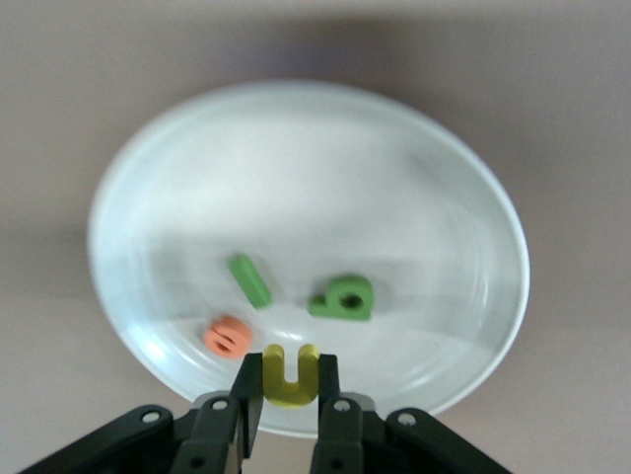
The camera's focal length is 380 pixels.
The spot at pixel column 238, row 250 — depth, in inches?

7.5

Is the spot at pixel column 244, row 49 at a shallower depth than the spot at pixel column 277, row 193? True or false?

true

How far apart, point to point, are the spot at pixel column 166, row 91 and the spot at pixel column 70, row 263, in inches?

4.6

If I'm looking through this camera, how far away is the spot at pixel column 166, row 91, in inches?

6.3

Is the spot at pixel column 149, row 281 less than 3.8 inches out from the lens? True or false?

false

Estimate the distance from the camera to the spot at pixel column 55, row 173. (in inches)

7.2

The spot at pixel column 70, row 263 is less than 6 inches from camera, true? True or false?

false

